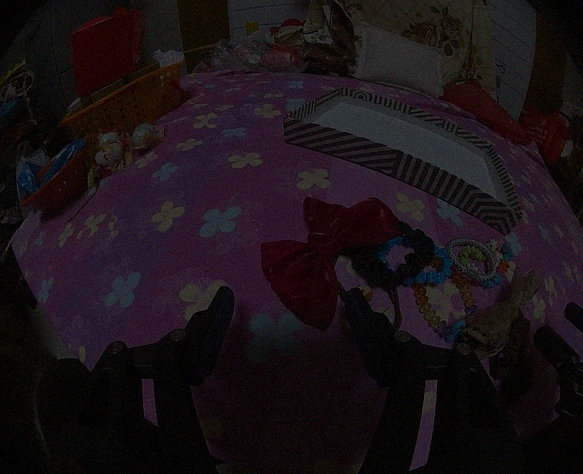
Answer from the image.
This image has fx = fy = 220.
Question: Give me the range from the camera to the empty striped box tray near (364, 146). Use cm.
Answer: Somewhere near 22.5cm.

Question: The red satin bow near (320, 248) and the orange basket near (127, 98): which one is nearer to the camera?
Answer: the red satin bow

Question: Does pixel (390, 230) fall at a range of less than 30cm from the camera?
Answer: Yes

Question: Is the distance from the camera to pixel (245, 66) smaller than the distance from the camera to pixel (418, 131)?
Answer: No

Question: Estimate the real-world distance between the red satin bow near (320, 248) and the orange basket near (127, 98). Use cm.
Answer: Around 44.6cm.

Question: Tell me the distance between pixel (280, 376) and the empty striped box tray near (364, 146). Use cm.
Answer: Just about 23.3cm.

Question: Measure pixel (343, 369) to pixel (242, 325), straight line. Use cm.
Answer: I get 7.2cm.

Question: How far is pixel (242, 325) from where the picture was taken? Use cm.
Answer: Approximately 14.0cm.

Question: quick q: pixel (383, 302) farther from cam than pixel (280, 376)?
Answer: Yes

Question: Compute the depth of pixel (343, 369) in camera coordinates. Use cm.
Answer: Depth: 12.0cm.

